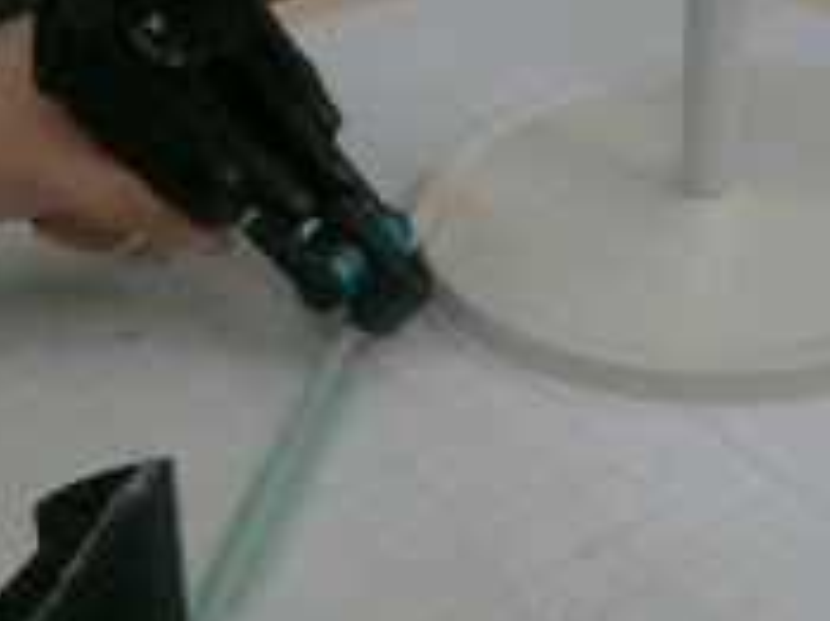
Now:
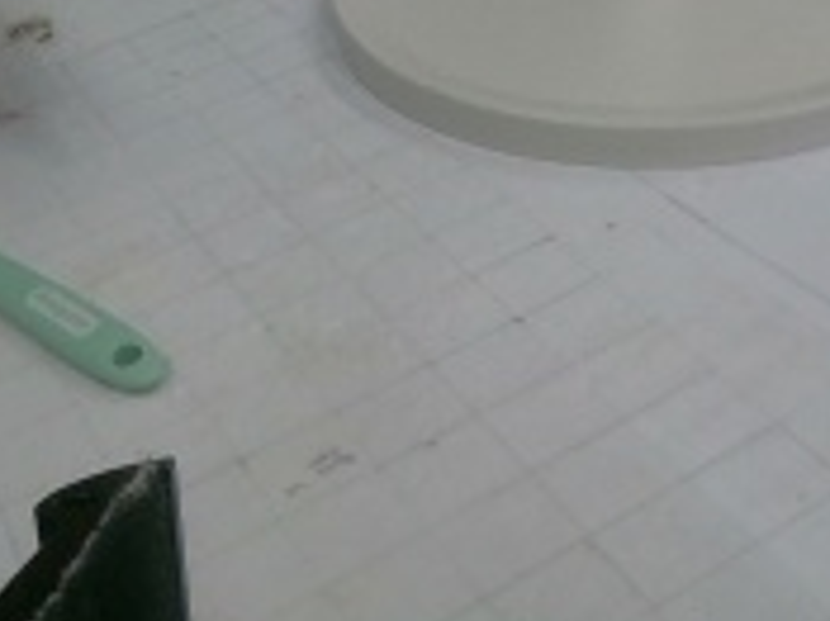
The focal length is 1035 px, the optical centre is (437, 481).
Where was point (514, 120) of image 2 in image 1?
[583, 359]
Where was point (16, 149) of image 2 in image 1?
[140, 366]
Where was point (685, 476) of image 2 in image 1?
out of view
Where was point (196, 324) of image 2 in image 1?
[301, 545]
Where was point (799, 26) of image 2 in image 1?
out of view
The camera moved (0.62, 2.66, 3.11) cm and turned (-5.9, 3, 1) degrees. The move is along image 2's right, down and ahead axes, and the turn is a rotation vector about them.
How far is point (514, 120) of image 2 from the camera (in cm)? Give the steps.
In image 1: (583, 359)
Lens distortion: small
Corrected for the turn = (583, 359) rotated by (5.9, -3, -1) degrees = (527, 248)
Shift in y = 248 - 120 = 128 px
Pixels from centre = 248 - 481 = -233 px
Depth = (focal length * move down - pixels from centre * move ahead) / shift = (1035 * 2.66 - (-233) * 3.11) / 128 = (2753.1 - (-724.63)) / 128 = 3477.73 / 128 = 27.2 cm
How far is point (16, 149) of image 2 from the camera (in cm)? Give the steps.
In image 1: (140, 366)
Lens distortion: small
Corrected for the turn = (140, 366) rotated by (5.9, -3, -1) degrees = (72, 259)
Shift in y = 259 - 149 = 110 px
Pixels from centre = 259 - 481 = -222 px
Depth = (focal length * move down - pixels from centre * move ahead) / shift = (1035 * 2.66 - (-222) * 3.11) / 110 = (2753.1 - (-690.42)) / 110 = 3443.52 / 110 = 31.3 cm
